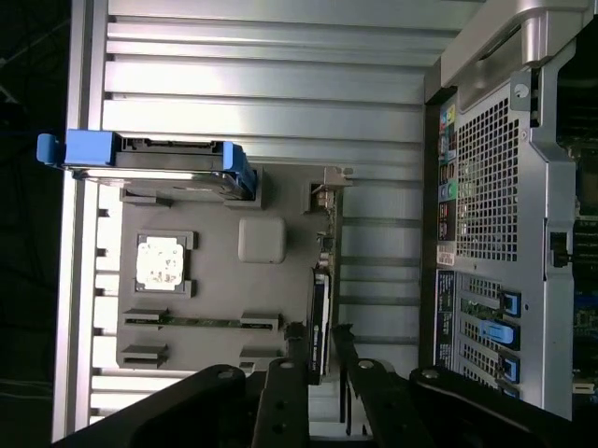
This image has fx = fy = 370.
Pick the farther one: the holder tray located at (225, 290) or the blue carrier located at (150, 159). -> The holder tray
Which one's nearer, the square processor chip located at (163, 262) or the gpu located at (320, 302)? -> The gpu
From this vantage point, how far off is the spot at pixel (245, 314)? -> Approx. 35.3 cm
